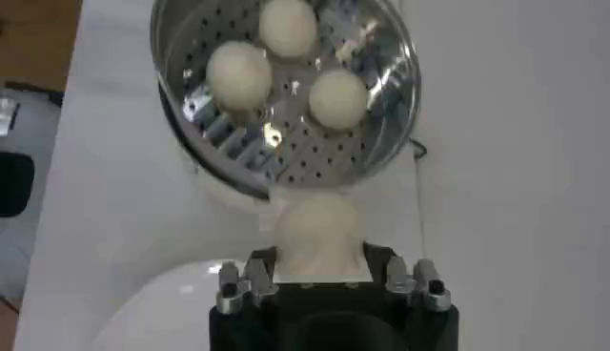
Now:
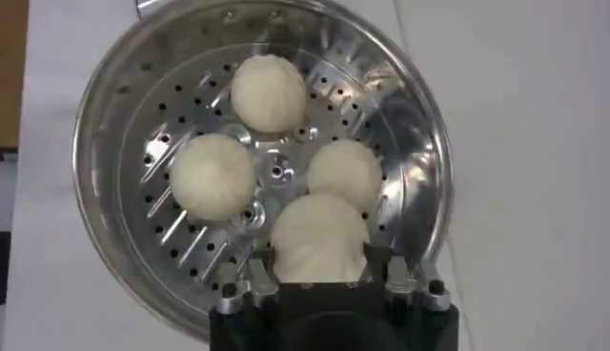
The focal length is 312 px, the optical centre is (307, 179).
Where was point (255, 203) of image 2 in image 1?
[268, 108]
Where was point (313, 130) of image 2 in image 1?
[318, 61]
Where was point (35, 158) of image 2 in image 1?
[84, 64]
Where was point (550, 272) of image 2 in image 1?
[502, 237]
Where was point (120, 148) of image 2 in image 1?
[171, 43]
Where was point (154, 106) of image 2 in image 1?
[199, 21]
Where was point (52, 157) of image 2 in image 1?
[97, 66]
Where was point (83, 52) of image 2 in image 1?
out of view
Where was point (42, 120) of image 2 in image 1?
[93, 35]
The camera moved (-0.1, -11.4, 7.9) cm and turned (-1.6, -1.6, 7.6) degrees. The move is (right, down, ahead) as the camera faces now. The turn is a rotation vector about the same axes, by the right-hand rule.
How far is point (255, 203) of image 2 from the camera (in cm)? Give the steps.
Same point in image 1: (268, 108)
Lens distortion: small
Without the rotation = (268, 108) rotated by (1.6, 1.6, -7.6) degrees = (267, 104)
Shift in y = 104 - 203 = -99 px
Pixels from centre = 104 - 179 = -75 px
Depth = (focal length * move down - pixels from centre * move ahead) / shift = (312 * (-11.4) - (-75) * 7.9) / (-99) = (-3556.8 - (-592.5)) / (-99) = -2964.3 / (-99) = 29.9 cm
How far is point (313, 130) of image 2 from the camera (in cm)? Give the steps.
Same point in image 1: (318, 61)
Lens distortion: small
Without the rotation = (318, 61) rotated by (1.6, 1.6, -7.6) degrees = (310, 50)
Shift in y = 50 - 130 = -80 px
Pixels from centre = 50 - 179 = -129 px
Depth = (focal length * move down - pixels from centre * move ahead) / shift = (312 * (-11.4) - (-129) * 7.9) / (-80) = (-3556.8 - (-1019.1)) / (-80) = -2537.7 / (-80) = 31.7 cm
